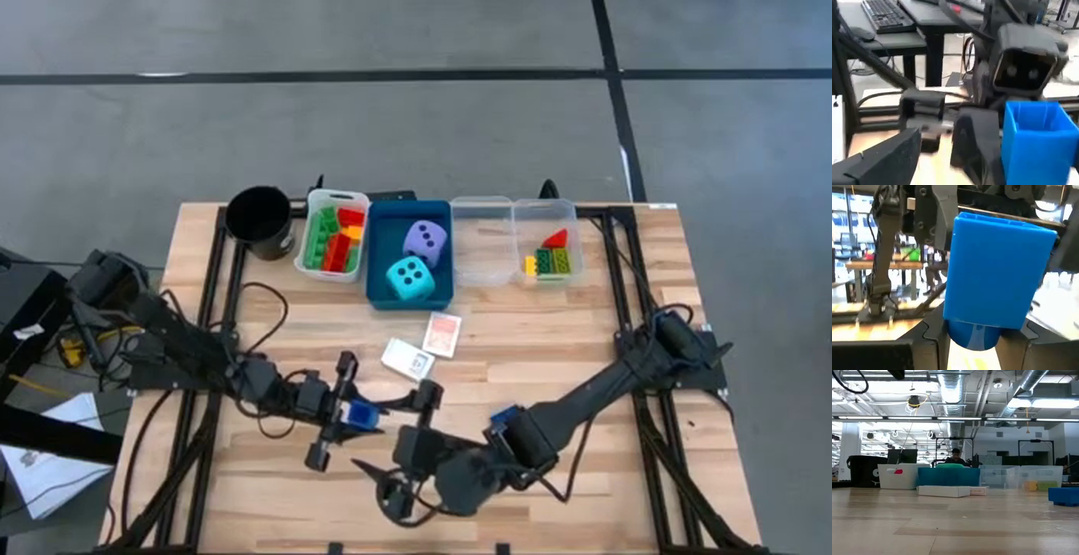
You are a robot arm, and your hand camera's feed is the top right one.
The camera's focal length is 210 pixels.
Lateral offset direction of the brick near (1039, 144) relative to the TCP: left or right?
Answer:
Right
